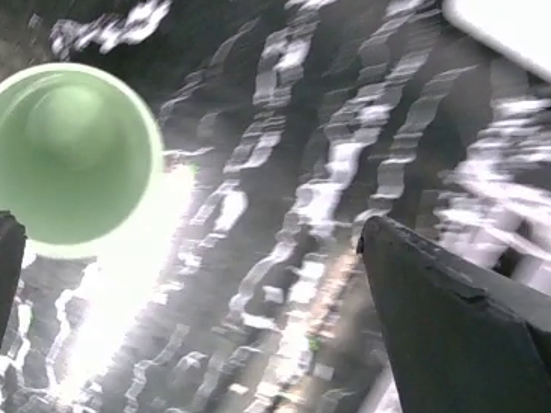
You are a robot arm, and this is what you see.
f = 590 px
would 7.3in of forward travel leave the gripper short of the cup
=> nope
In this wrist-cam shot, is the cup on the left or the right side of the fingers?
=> left
